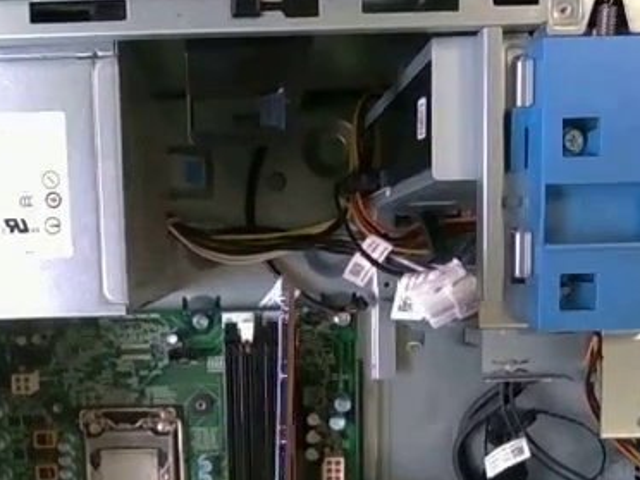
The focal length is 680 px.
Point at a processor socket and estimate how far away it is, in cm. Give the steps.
Position in the image: (135, 444)
Edges: (88, 473), (183, 465)
Span in pixels = √((183 − 88)² + (473 − 465)²) = 95 px
Physical span ≈ 4.9 cm
Distance from the camera = focal length × physical span ÷ span in pixels = 680 × 4.9 ÷ 95 = 35.1 cm
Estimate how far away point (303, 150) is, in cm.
34.9
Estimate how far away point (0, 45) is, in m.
0.192
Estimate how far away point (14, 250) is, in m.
0.205
